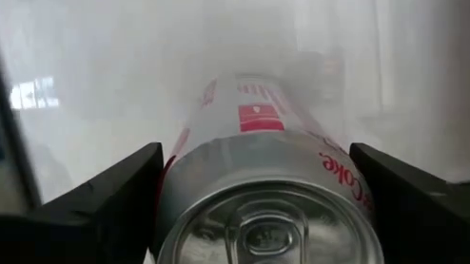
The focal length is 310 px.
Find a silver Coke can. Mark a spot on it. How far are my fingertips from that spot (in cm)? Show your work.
Where the fingertips would meet: at (260, 161), depth ≈ 10.9 cm
Silver Coke can: at (256, 156), depth ≈ 7.6 cm
Forward = object depth − fingertip depth = 7.6 − 10.9 = -3.3 cm
Right of the fingertips ≈ -0.4 cm
Down from the fingertips ≈ -0.7 cm
Straight-line distance = √(forward² + right² + down²) = √((-3.3)² + (-0.4)² + (-0.7)²) = 3.4 cm
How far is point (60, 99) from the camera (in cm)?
20.1
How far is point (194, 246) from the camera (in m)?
0.076
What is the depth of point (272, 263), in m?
0.079
